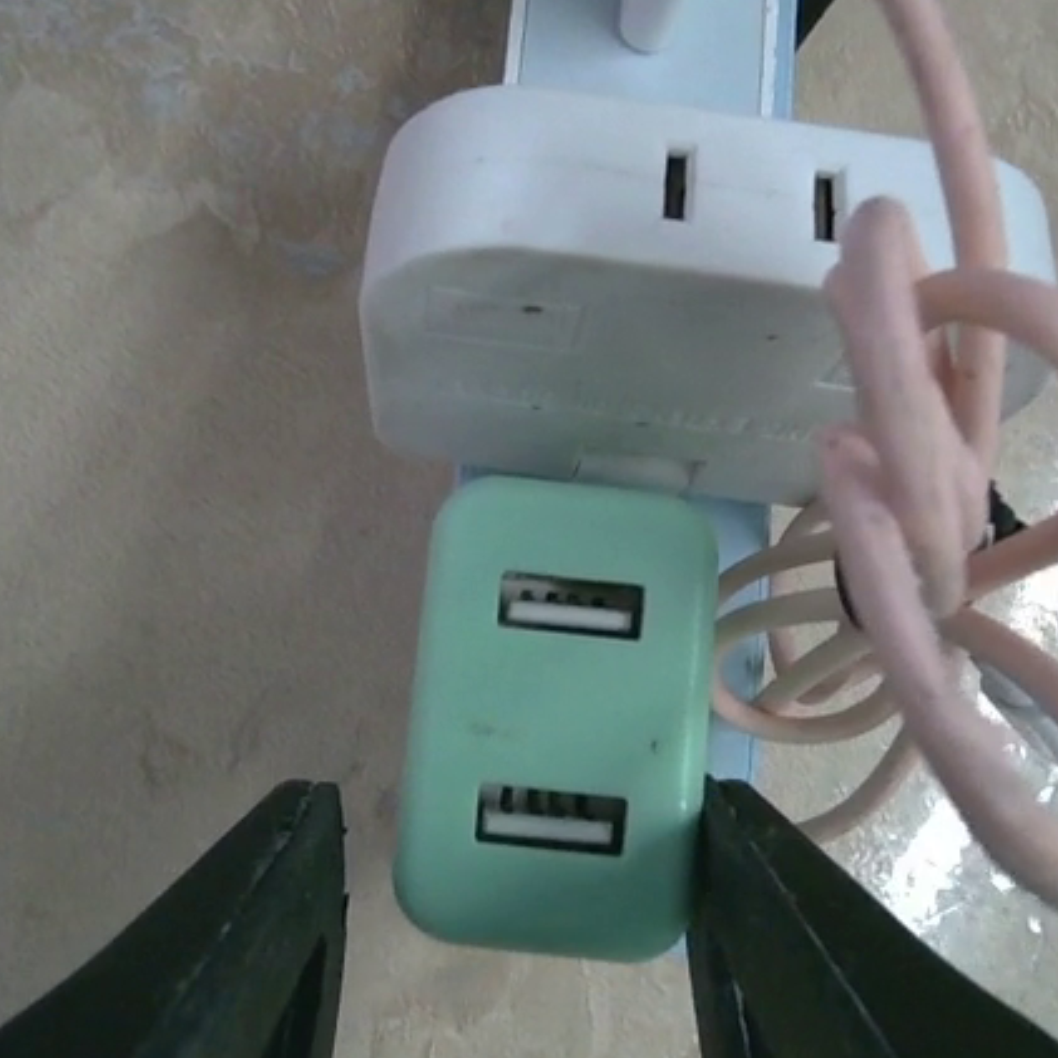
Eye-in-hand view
<question>If the robot must leave behind whichever item appears nearer the bottom of the photo, which of the white adapter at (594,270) or the mint-green USB charger plug does it take?</question>
<answer>the white adapter</answer>
<question>In a coordinate system for this image where y increases upward, would the mint-green USB charger plug get a higher y value than the white adapter?</question>
<answer>no</answer>
